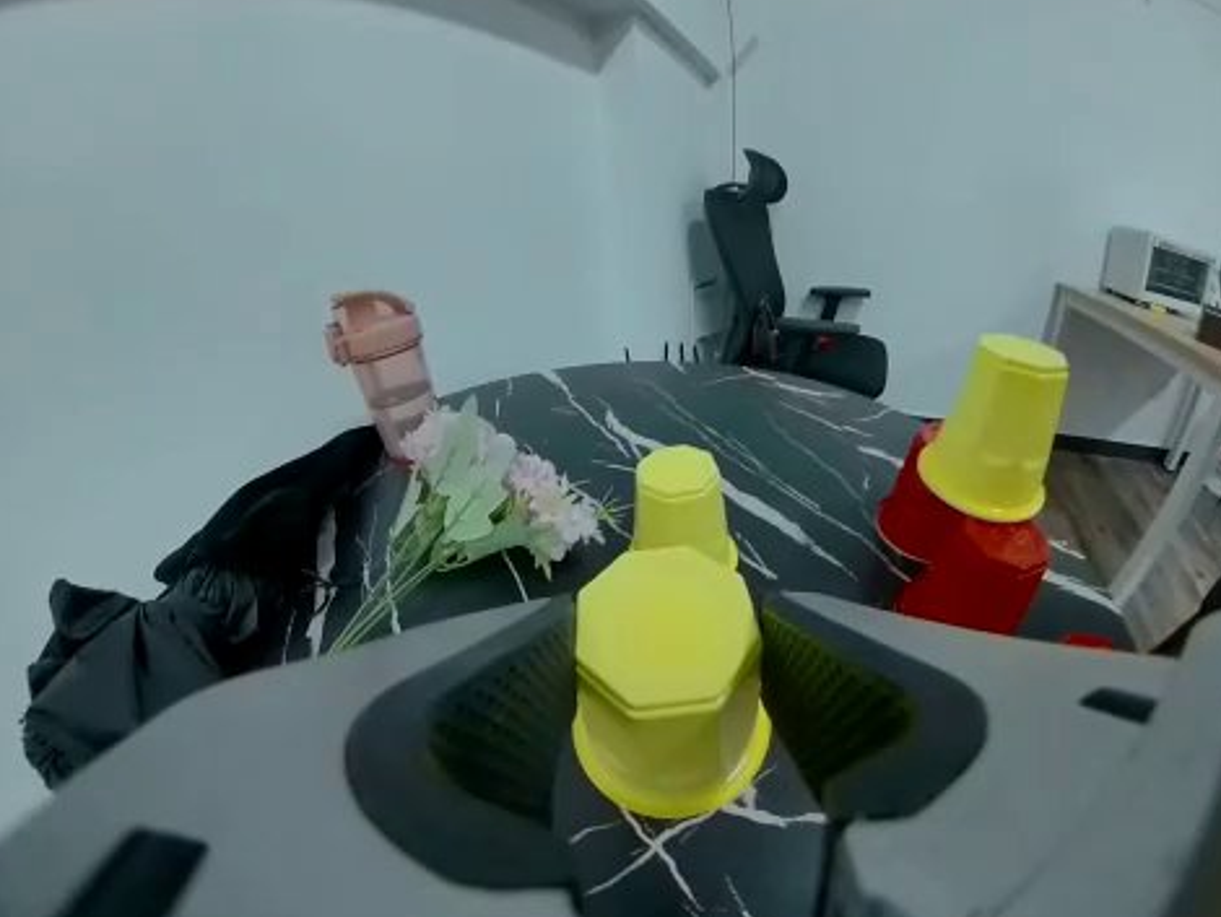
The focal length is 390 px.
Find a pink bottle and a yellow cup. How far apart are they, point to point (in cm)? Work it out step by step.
Pink bottle: pixel (375, 333), depth ≈ 33.0 cm
Yellow cup: pixel (681, 487), depth ≈ 20.8 cm
Gap in the image plane ≈ 31.2 cm
Depth gap = 33.0 - 20.8 = 12.2 cm
Total distance = √(gap in the image plane² + depth gap²) = √(31.2² + 12.2²) = 33.5 cm
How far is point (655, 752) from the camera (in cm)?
9.8
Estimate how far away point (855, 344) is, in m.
1.358
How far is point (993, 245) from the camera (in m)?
1.182
